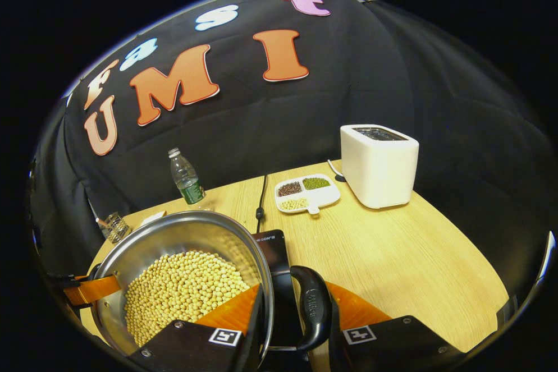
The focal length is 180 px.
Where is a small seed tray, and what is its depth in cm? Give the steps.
Pixel: (319, 197)
Edges: (275, 201), (337, 189)
Size in the image = √((337 - 275)² + (201 - 189)²) = 63 px
True size ≈ 15.4 cm
Distance = focal length × true size / size in the image = 180 × 15.4 / 63 = 44.0 cm
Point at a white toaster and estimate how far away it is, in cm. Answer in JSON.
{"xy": [379, 152], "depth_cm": 25.2}
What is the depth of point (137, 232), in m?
0.196
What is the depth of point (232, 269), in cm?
19.9
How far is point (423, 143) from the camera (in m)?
0.612
